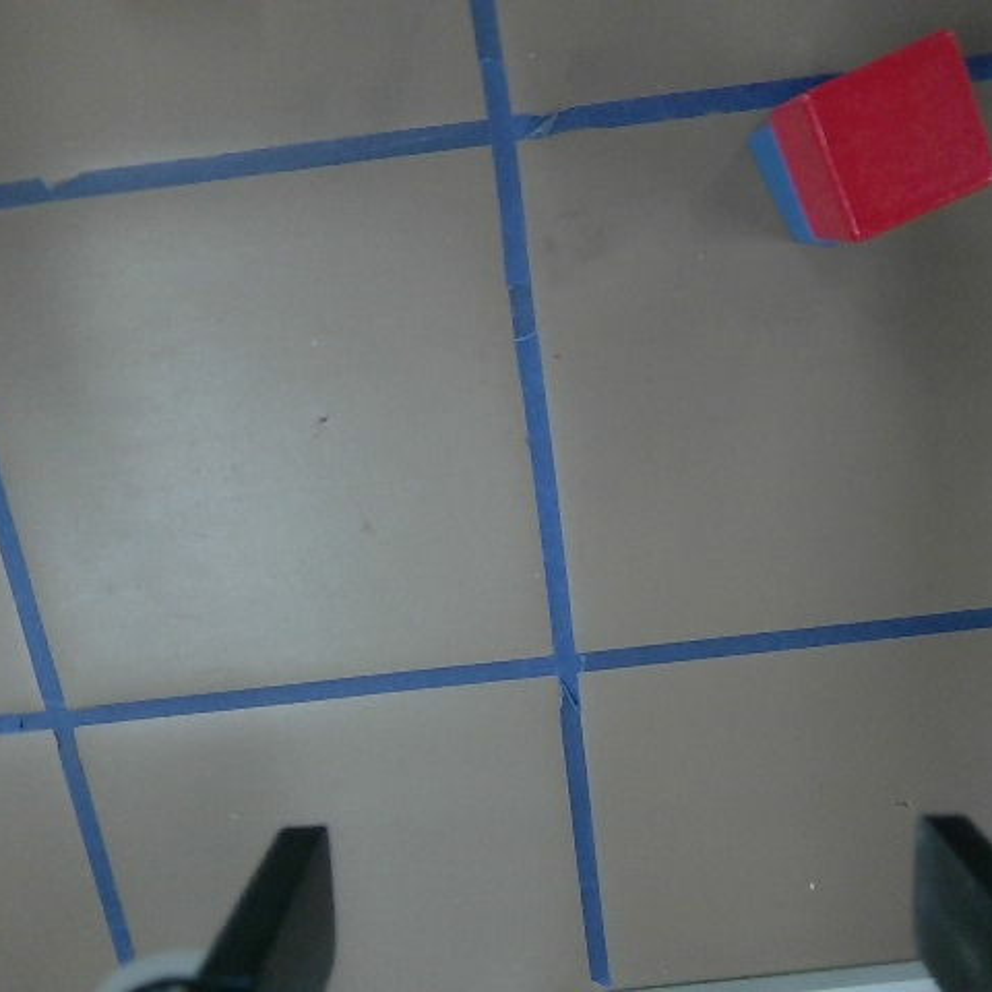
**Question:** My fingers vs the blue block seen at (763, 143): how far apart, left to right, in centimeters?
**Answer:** 7.0 centimeters right

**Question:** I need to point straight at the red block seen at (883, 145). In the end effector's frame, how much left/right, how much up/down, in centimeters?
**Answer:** 9.6 centimeters right, then 15.6 centimeters up

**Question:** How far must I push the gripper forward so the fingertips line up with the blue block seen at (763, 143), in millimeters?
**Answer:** 227 millimeters

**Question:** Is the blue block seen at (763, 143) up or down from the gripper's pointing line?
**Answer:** up

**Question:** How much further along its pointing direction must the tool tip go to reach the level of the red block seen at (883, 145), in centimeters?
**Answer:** 16.9 centimeters

